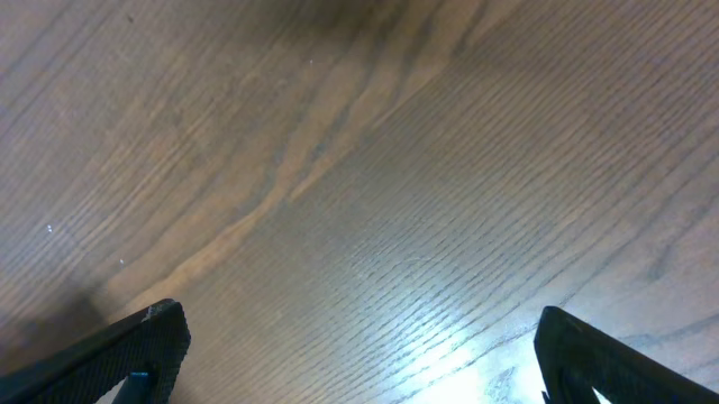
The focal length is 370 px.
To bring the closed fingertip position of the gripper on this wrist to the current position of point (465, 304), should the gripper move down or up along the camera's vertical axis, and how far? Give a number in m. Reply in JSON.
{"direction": "down", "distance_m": 0.035}

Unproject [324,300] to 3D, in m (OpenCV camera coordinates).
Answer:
(-0.023, 0.072, 0.262)

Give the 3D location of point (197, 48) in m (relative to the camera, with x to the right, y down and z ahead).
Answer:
(-0.111, -0.106, 0.253)

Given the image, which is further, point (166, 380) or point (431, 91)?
point (431, 91)

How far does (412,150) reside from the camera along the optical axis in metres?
0.234

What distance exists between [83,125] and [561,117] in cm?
34.0

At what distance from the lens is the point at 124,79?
26.8cm

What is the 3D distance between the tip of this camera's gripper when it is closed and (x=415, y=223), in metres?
0.152

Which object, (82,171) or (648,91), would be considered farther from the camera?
(82,171)

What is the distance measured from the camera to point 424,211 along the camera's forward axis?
239mm

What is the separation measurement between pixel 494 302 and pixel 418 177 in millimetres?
96

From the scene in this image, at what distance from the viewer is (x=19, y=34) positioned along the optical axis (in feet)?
0.919

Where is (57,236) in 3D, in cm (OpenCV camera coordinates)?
(-24.9, 3.0, 30.2)

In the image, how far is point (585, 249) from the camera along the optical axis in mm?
222

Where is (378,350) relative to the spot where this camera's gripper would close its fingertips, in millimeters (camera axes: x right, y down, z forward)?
(16, 72, 165)

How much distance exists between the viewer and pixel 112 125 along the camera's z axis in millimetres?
276

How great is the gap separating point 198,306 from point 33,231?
0.532 ft

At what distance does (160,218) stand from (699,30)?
362 mm

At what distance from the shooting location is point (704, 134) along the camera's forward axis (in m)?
0.201

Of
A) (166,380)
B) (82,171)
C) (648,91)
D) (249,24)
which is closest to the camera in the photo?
(166,380)

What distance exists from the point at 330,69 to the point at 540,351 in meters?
0.201

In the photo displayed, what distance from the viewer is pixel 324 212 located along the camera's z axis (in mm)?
252

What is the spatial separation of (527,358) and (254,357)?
0.647 feet

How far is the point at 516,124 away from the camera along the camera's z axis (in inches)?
8.65

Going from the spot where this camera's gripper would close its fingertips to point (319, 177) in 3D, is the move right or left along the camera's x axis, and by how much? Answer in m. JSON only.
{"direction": "left", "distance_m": 0.025}

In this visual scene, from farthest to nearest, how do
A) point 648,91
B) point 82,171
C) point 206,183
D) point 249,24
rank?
point 82,171 > point 206,183 > point 249,24 > point 648,91

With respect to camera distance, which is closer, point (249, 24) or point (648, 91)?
point (648, 91)
